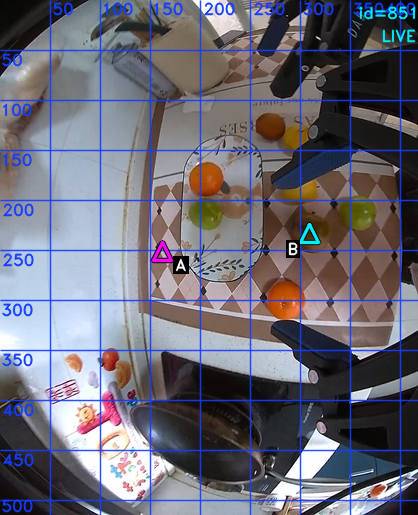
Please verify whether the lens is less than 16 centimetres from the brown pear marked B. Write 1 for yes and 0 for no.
0

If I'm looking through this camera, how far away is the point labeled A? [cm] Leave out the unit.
42.6

